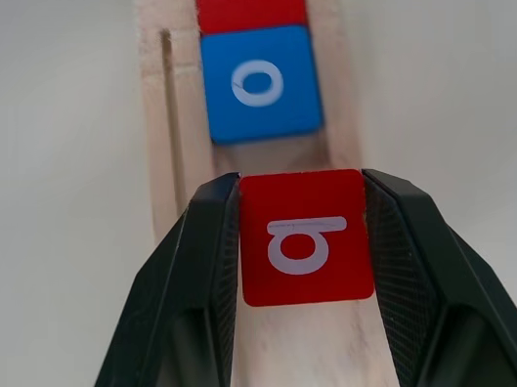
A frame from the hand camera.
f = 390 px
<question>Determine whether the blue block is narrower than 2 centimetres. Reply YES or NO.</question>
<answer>NO</answer>
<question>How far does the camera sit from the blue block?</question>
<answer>10.9 centimetres</answer>
